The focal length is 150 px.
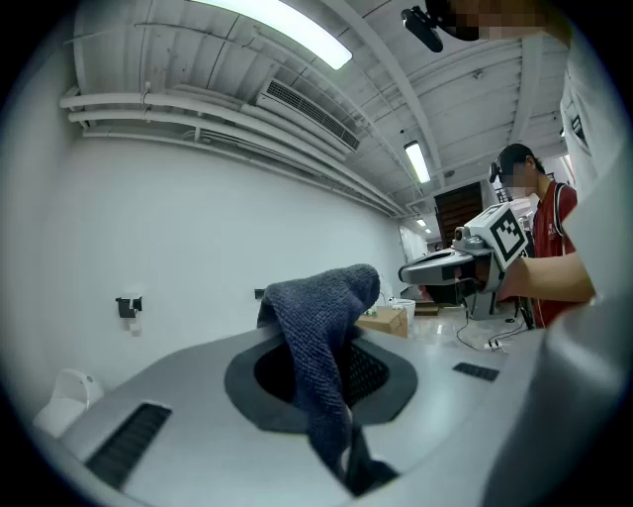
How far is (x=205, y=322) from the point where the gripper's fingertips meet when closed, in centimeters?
134.9

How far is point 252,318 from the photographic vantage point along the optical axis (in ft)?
4.086

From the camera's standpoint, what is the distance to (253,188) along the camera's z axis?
1516 millimetres

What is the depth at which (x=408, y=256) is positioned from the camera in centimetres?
497.9

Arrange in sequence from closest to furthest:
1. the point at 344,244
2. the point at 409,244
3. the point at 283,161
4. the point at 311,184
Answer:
the point at 283,161
the point at 311,184
the point at 344,244
the point at 409,244

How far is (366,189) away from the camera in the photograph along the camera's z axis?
103.91 inches

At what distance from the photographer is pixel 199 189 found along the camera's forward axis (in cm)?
111.5

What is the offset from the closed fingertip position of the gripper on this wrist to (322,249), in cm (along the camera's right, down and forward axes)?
(7.6, -8.3, 195.3)

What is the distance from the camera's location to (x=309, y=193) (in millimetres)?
2106

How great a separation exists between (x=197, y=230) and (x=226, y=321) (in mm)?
812

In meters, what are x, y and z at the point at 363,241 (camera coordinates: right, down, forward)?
(0.933, -0.201, 2.919)

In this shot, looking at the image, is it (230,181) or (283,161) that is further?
(283,161)

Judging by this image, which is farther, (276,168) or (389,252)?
(389,252)

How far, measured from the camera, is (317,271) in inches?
75.16

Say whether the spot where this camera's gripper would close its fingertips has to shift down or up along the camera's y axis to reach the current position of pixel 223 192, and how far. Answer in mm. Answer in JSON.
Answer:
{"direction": "up", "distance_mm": 625}

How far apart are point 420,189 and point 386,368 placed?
4316 millimetres

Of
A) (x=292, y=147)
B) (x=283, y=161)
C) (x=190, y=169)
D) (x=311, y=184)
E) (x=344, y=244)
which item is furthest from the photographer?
(x=344, y=244)

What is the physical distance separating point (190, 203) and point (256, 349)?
5.019ft

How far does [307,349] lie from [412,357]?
1.99 inches

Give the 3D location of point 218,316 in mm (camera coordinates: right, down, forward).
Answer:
(-815, 539, 1051)

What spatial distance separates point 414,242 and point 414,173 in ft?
11.891

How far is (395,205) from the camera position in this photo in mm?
3397

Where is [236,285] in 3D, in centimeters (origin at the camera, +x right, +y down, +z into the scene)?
(-70.8, 30.6, 122.0)

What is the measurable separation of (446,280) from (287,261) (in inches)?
61.49

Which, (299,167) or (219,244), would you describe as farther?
(299,167)

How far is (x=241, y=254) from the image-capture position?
4.286 feet

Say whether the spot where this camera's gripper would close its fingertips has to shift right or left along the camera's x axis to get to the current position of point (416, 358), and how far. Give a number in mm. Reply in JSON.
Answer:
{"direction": "right", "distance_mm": 38}
